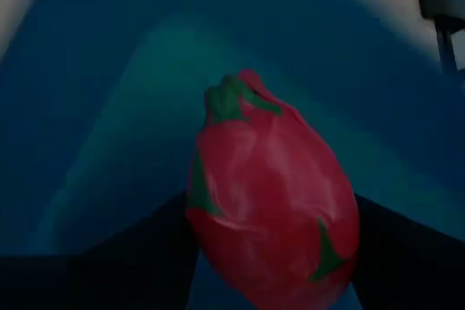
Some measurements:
The distance from the fingertips to the red toy fruit at pixel column 268, row 222 is 3.7 cm.
